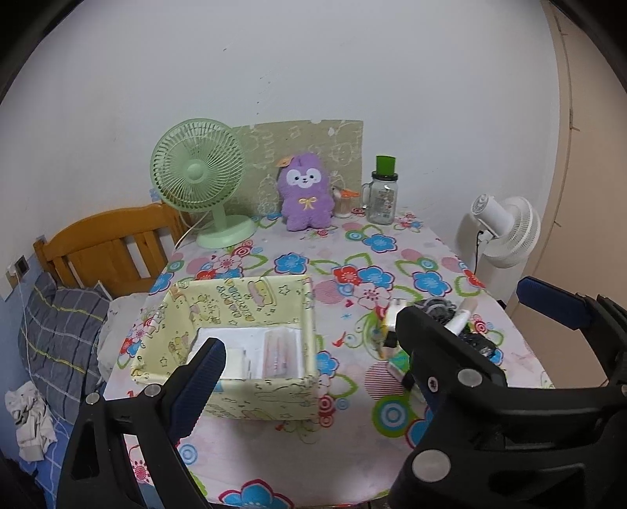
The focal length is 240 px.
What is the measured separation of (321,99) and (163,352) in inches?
27.21

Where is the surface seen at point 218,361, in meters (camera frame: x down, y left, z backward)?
(0.041, 0.046, -0.101)

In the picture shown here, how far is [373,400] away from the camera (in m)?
0.259

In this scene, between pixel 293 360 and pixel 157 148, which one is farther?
pixel 157 148

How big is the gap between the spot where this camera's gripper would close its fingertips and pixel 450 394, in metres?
0.090

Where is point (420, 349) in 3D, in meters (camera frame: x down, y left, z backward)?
(0.024, -0.034, -0.070)

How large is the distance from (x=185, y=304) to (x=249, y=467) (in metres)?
0.234

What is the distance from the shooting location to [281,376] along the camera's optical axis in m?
0.258

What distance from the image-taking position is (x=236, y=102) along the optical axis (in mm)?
518

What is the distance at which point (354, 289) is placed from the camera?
428mm

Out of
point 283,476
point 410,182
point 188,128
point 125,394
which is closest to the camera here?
point 283,476

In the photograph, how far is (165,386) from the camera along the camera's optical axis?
0.232 feet

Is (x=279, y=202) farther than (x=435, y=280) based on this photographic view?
Yes

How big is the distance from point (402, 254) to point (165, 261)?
30.47 inches

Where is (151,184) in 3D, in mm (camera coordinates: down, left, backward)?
(-285, 524, -598)

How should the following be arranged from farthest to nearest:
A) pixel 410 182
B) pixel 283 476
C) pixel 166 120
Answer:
pixel 410 182
pixel 166 120
pixel 283 476

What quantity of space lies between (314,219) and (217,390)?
1.634ft

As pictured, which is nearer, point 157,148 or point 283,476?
point 283,476

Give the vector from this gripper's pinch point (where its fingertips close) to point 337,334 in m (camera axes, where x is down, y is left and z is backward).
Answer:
(0.055, -0.032, -0.218)

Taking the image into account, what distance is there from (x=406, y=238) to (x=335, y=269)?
0.754 feet

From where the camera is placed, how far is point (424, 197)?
2.502ft

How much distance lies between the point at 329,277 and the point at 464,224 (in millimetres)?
737

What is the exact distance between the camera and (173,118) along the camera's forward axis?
501mm

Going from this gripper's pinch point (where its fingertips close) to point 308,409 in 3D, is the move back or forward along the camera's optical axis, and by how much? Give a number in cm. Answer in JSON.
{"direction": "forward", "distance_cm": 8.6}

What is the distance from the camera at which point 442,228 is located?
0.846 m

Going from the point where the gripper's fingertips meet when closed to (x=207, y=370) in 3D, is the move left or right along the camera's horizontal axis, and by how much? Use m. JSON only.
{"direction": "left", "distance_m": 0.046}

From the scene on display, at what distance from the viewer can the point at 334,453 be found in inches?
8.16
